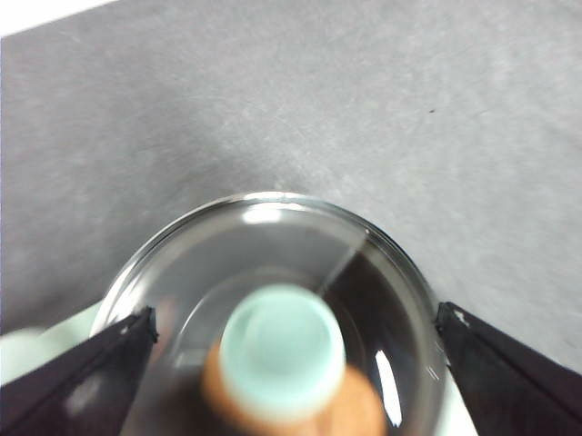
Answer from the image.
Between the point at (285, 22) and the point at (116, 222), what's closest to the camera?
Answer:
point at (116, 222)
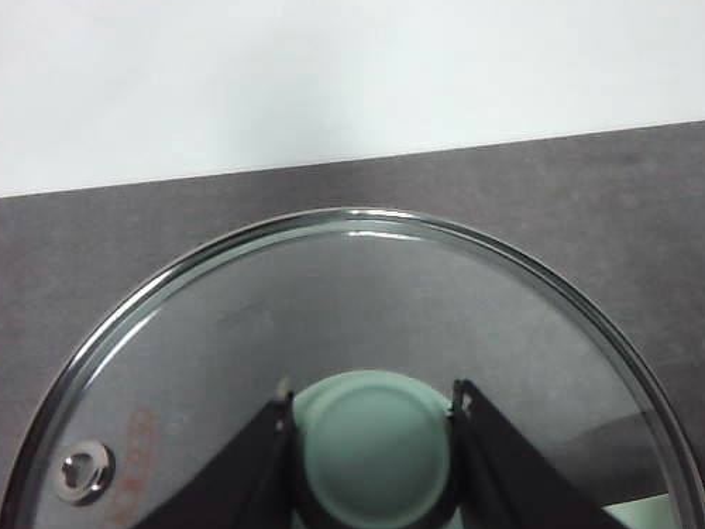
Between the dark table near (702, 240) and the point at (357, 525), what's closest to the camera?
Answer:
point at (357, 525)
